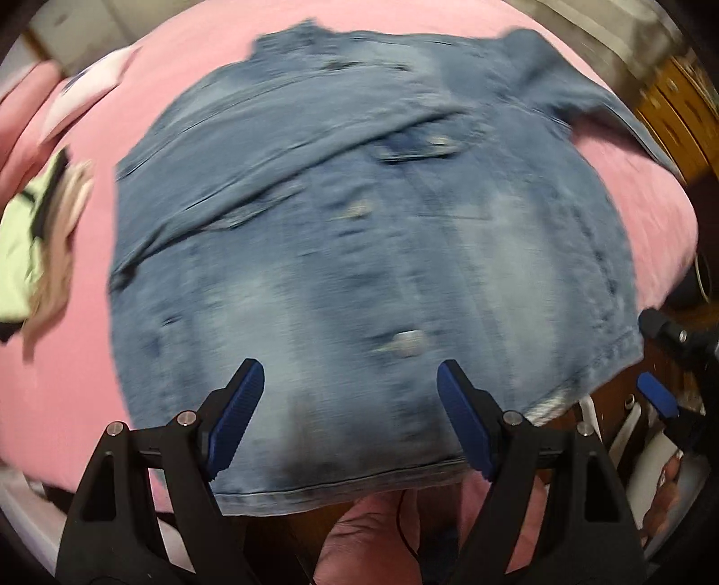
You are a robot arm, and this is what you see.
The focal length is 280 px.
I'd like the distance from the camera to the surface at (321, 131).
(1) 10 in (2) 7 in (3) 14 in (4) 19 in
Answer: 1
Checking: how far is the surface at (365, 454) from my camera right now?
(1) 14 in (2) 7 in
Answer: 2
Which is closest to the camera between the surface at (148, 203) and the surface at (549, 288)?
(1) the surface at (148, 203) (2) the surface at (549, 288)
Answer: 2
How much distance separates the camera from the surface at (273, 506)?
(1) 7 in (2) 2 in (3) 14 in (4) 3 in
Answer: 1
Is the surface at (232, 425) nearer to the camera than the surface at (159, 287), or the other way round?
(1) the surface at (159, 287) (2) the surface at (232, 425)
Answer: 2
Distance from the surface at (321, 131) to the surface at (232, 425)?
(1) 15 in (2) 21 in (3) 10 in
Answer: 3
